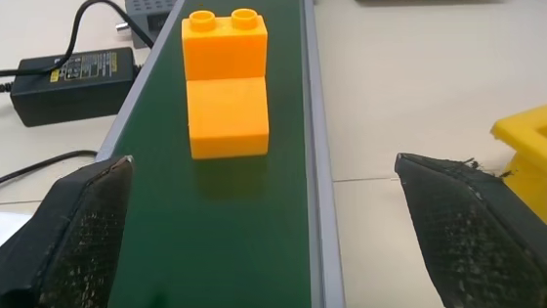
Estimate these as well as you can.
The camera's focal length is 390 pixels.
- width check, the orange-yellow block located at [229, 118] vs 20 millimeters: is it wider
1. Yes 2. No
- 1. Yes
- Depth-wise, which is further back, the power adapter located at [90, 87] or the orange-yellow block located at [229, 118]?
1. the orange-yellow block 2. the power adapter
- 2. the power adapter
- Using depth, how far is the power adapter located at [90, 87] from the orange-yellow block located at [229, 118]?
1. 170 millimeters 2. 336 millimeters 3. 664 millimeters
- 1. 170 millimeters
